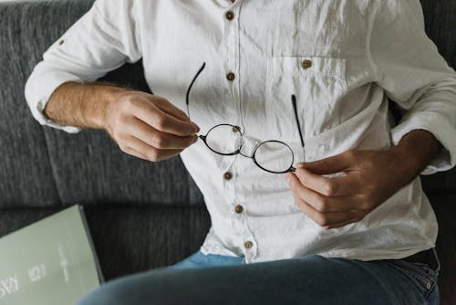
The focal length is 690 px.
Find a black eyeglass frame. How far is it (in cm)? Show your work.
Location: (242, 135)
Edge pixels: (185, 100), (294, 157)
Apparent span = √((294 - 185)² + (157 - 100)²) = 123 px
True span ≈ 16.0 cm
Distance = focal length · true span / apparent span = 690 · 16.0 / 123 = 89.8 cm
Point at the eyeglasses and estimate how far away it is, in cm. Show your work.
Location: (261, 151)
Edge pixels: (187, 112), (293, 163)
Apparent span = √((293 - 187)² + (163 - 112)²) = 118 px
True span ≈ 15.3 cm
Distance = focal length · true span / apparent span = 690 · 15.3 / 118 = 89.5 cm
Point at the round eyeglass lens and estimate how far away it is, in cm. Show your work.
Location: (224, 139)
Edge pixels: (206, 139), (242, 139)
Apparent span = 242 - 206 = 36 px
True span ≈ 4.7 cm
Distance = focal length · true span / apparent span = 690 · 4.7 / 36 = 90.1 cm
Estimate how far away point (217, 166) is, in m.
0.933
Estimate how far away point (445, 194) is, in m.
1.100
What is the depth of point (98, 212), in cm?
116.7
